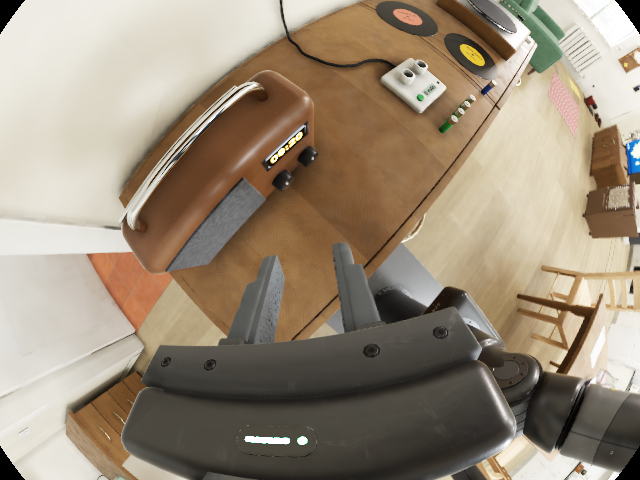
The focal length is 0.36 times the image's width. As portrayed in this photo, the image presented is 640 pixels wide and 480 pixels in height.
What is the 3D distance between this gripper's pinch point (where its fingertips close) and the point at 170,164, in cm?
14.0

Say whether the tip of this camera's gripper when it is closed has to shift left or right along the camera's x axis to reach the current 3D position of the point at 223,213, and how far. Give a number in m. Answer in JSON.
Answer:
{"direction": "left", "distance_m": 0.095}

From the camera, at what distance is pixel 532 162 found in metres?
1.27

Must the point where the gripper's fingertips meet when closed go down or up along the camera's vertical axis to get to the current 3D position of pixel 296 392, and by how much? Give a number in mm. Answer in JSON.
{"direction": "down", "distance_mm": 24}

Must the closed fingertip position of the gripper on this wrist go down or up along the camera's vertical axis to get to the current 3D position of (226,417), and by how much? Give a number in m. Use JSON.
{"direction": "down", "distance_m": 0.030}

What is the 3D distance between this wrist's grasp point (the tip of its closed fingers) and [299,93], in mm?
167

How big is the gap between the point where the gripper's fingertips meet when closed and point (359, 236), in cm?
20.7

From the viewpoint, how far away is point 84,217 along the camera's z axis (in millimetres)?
288

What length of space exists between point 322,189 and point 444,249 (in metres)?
1.15

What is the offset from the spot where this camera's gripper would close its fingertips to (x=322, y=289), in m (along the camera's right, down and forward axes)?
(0.012, 0.061, 0.191)

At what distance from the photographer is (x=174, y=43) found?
21.1 centimetres

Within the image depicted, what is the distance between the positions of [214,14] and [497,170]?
1784 mm

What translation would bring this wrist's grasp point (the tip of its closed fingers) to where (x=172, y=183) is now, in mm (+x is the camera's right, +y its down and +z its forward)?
(-136, -70, 35)

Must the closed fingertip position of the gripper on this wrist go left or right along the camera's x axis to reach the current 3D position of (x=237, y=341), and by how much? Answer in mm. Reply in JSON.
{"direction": "left", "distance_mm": 24}

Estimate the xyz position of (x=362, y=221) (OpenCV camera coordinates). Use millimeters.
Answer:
(65, -29, 348)

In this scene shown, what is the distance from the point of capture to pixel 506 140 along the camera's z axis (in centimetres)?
126.0

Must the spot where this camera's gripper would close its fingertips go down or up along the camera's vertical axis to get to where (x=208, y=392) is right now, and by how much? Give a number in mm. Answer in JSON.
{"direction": "down", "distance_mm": 29}

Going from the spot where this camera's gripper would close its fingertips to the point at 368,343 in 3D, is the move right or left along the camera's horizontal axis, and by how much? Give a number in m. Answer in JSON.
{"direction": "right", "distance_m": 0.022}

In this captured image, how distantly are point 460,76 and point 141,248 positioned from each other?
66.0 centimetres

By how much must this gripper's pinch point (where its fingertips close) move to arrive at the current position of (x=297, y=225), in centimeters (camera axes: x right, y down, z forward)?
(-2.6, -3.7, 19.2)
